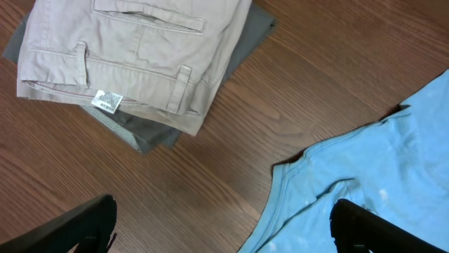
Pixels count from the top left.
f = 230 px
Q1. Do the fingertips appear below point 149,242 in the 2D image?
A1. no

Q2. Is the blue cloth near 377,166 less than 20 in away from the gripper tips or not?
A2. yes

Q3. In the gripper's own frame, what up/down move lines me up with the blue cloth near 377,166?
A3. 4.4 in down

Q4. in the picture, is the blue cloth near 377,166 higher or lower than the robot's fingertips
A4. higher

